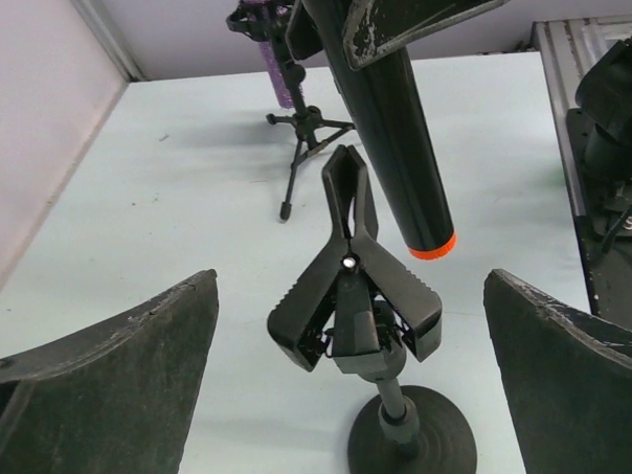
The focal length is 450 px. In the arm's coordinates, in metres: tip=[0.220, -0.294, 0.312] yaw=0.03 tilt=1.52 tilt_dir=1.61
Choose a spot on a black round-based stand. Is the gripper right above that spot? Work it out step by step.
Black round-based stand: at (443, 416)
Going straight down, the gripper lands at: (351, 280)
Offset right in the image ≈ 0.021 m
Offset up in the image ≈ 0.028 m (as if seen from straight overhead; perspective puts the point's pixel below the landing spot)
Image right, in the arm's axes = (cos(yaw), sin(yaw)) = (cos(0.03), sin(0.03)) = (1.000, 0.030)
Image up, in the arm's axes = (-sin(yaw), cos(yaw)) = (-0.030, 1.000)
Move = offset right · image right + offset up · image up = 0.021 · (1.000, 0.030) + 0.028 · (-0.030, 1.000) = (0.020, 0.029) m
Target = tip + move = (0.220, -0.294) + (0.020, 0.029) = (0.240, -0.265) m
Distance to move = √(0.020² + 0.029²) = 0.035 m
Lined up (within 0.02 m)? 0.035 ≥ 0.02, so no
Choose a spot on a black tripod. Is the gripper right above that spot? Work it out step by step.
Black tripod: at (258, 21)
Going straight down, the gripper lands at: (351, 280)
Offset right in the image ≈ -0.131 m
Offset up in the image ≈ 0.414 m
Image right, in the arm's axes = (cos(yaw), sin(yaw)) = (cos(0.03), sin(0.03)) = (1.000, 0.030)
Image up, in the arm's axes = (-sin(yaw), cos(yaw)) = (-0.030, 1.000)
Move = offset right · image right + offset up · image up = -0.131 · (1.000, 0.030) + 0.414 · (-0.030, 1.000) = (-0.143, 0.410) m
Target = tip + move = (0.220, -0.294) + (-0.143, 0.410) = (0.077, 0.116) m
Distance to move = √((-0.143)² + 0.410²) = 0.434 m
Lined up (within 0.02 m)? 0.434 ≥ 0.02, so no
